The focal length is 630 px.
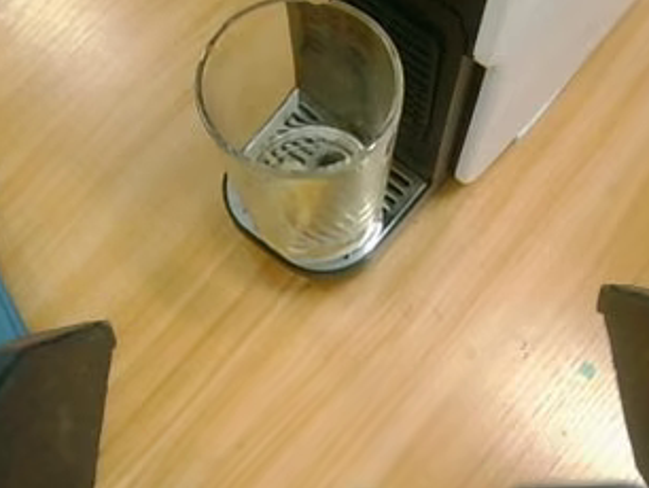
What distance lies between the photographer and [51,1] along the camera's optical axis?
39.4 cm

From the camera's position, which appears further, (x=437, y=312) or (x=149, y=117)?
(x=149, y=117)

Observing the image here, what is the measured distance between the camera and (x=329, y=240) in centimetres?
28.2

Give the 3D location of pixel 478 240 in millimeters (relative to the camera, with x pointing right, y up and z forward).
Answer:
(79, 2, 327)

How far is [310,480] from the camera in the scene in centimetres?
28.0

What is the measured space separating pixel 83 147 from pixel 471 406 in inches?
9.55

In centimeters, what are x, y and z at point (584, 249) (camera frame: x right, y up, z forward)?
(13.4, -0.2, 32.3)

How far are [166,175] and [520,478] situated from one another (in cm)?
23.6

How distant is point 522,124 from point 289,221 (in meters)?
0.147

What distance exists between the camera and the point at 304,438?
0.288 meters

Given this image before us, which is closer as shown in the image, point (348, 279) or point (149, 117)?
point (348, 279)

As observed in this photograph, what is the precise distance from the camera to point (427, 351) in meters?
0.304

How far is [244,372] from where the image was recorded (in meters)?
0.302

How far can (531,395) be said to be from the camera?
0.961 feet

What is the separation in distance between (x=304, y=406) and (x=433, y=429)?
6.3 centimetres

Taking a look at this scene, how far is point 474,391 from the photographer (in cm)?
29.4

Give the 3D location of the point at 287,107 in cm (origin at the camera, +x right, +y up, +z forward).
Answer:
(-1.8, 6.5, 32.9)

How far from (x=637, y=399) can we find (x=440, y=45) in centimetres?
16.6

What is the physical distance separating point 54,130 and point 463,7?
236mm

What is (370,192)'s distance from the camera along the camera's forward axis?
26.0 centimetres
